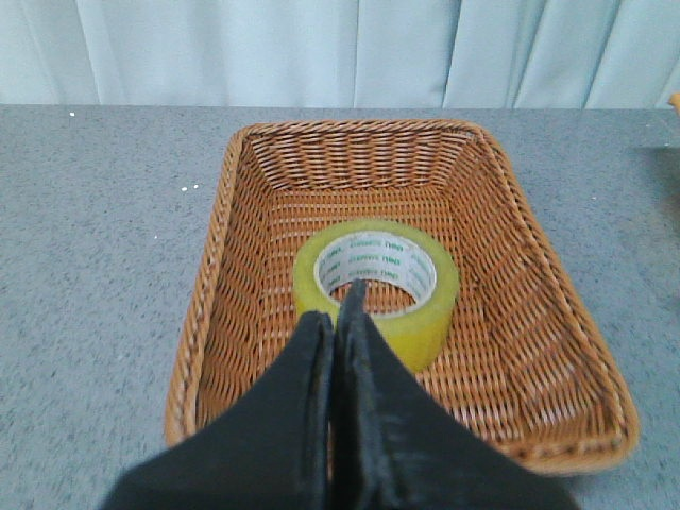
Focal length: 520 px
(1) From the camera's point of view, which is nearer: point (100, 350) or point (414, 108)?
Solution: Point (100, 350) is closest.
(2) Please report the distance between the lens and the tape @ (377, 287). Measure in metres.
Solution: Approximately 0.402 meters.
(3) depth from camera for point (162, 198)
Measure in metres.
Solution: That's 0.505 meters.
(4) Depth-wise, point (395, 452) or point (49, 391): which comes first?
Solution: Point (395, 452) is nearer.
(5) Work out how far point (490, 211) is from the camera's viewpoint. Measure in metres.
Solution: Somewhere near 0.430 meters.
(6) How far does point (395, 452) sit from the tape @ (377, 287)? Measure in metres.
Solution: Approximately 0.340 meters.
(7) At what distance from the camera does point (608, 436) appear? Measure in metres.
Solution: 0.260 meters or so.
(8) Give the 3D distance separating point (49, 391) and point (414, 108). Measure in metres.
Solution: roughly 0.506 meters
